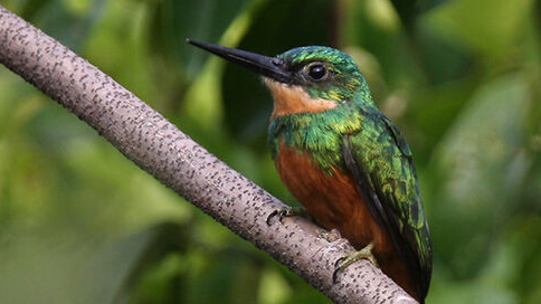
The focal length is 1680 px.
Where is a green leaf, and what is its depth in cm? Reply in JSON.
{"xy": [478, 173], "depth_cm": 72.7}
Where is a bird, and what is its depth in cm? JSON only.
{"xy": [354, 200], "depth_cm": 73.6}
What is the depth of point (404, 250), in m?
0.737
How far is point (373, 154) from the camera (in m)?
0.741
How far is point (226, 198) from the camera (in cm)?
52.0
